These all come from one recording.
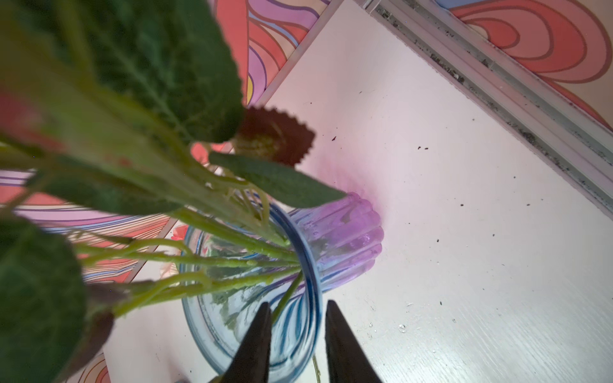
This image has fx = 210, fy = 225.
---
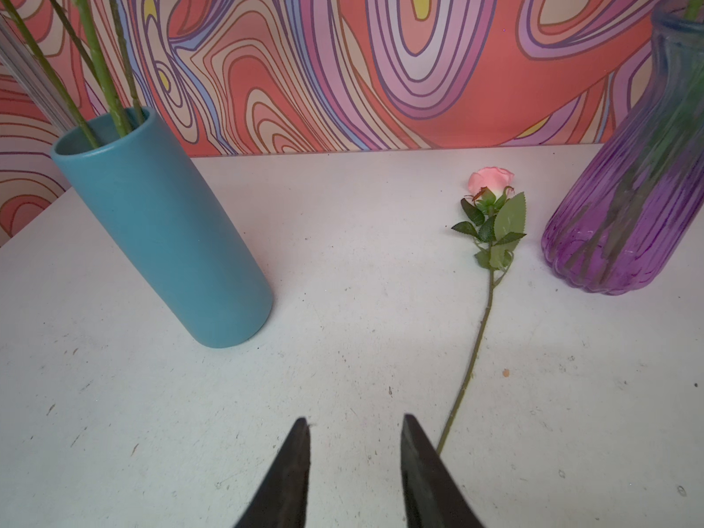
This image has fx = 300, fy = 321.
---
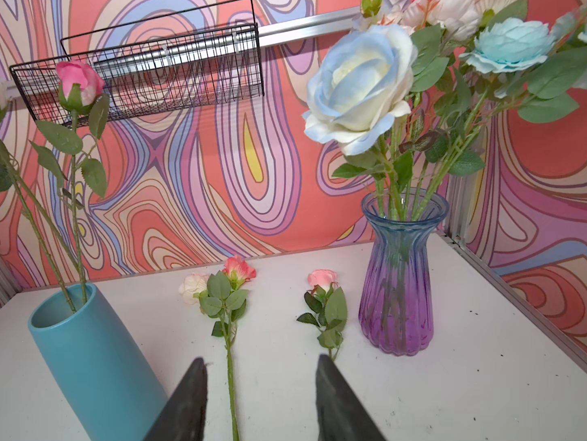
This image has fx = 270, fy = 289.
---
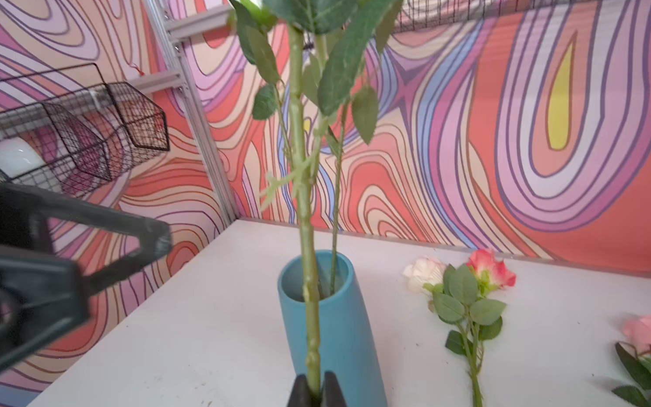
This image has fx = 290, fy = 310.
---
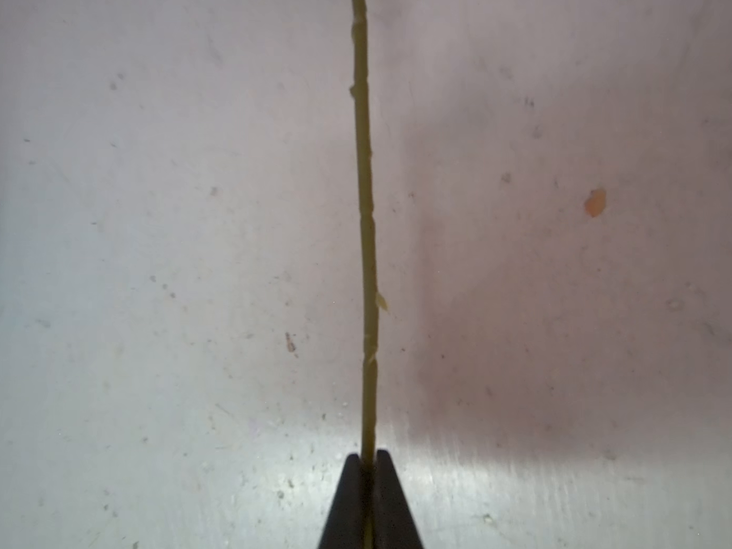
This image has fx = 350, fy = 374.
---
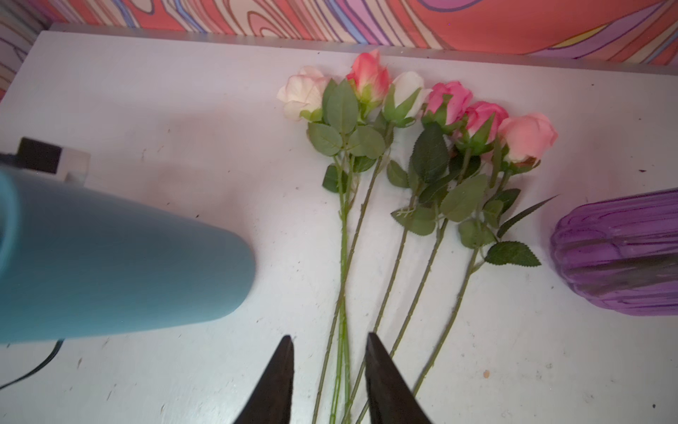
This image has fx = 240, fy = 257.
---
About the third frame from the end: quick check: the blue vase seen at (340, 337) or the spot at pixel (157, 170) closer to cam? The blue vase seen at (340, 337) is the nearer one.
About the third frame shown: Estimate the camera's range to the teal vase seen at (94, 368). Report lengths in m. The teal vase seen at (94, 368) sits about 0.278 metres away.
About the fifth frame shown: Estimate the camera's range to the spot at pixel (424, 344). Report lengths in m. About 0.121 metres from the camera.
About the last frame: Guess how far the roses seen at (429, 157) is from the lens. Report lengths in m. It's 0.284 metres away.
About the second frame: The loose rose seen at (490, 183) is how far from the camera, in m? Approximately 0.391 metres.
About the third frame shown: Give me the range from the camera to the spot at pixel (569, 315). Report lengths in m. The spot at pixel (569, 315) sits about 0.503 metres away.
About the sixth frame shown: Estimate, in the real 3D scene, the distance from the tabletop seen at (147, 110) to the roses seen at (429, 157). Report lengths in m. Estimated: 0.431 metres.
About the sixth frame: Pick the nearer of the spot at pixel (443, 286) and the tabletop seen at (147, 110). Should be the spot at pixel (443, 286).
